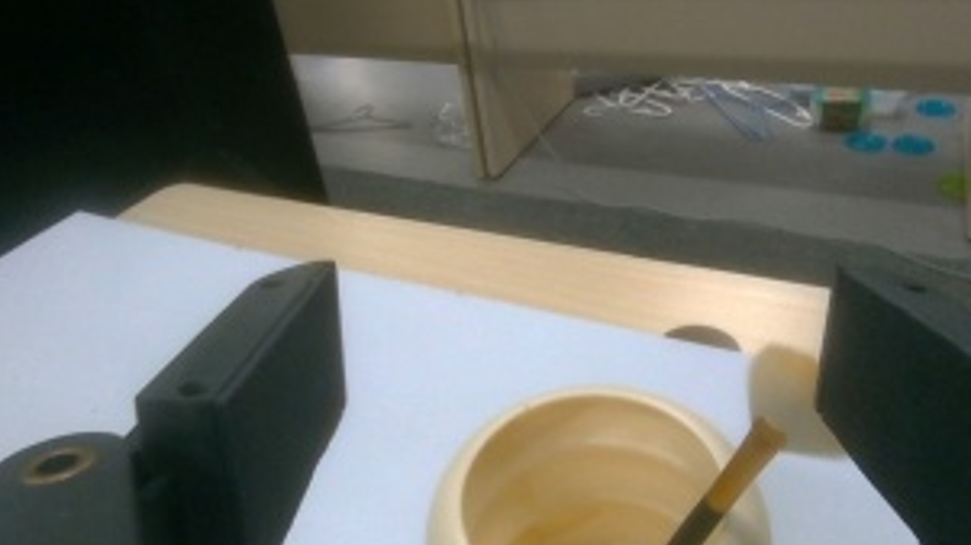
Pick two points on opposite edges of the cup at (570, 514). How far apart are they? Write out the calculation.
Actual size ≈ 9.9 cm
Endpoints: (430, 514), (766, 514)
Size in pixels = 766 - 430 = 336 px
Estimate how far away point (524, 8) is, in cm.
162.5
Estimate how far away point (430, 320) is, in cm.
43.8
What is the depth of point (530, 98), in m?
2.003
